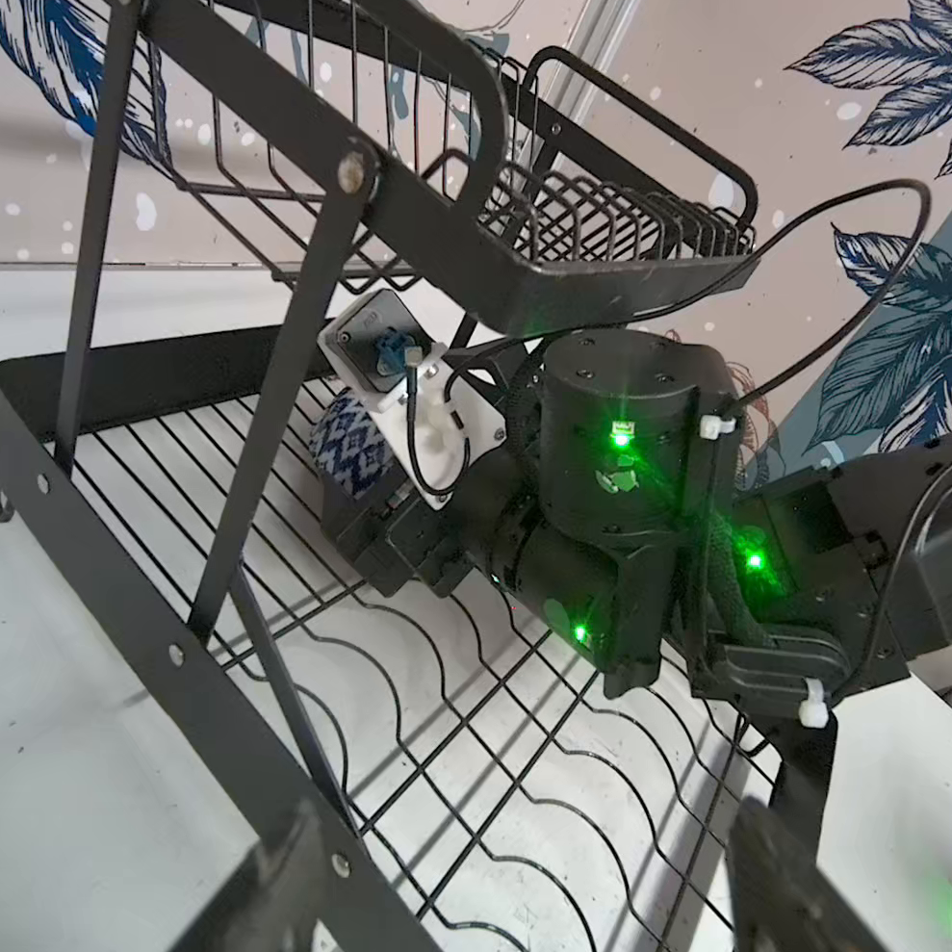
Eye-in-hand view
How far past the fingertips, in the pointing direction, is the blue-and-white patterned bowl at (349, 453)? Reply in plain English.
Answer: 0.287 m or so.
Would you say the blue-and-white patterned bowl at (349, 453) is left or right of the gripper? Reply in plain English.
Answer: left
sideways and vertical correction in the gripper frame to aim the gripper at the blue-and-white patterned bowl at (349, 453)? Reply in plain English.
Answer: You'd move 0.102 m to the left and 0.087 m down.
